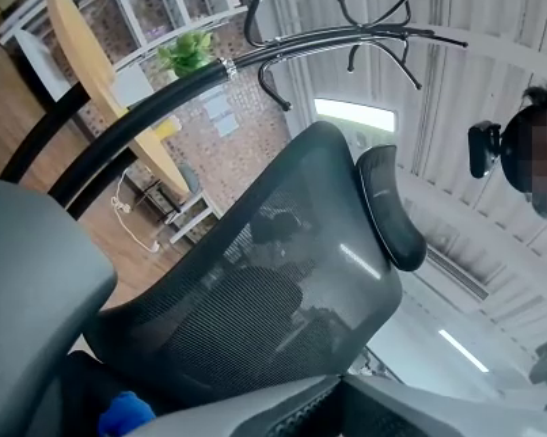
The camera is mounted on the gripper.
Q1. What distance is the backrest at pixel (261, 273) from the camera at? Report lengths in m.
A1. Its depth is about 0.292 meters.

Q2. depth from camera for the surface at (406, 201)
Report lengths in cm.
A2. Maybe 241.5 centimeters.

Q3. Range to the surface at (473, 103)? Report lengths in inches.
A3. Its depth is about 45.6 inches.

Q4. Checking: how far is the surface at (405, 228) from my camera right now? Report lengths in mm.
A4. I'd say 462 millimeters.

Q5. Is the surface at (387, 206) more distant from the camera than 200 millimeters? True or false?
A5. True.

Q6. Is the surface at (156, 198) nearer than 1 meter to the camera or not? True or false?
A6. False.

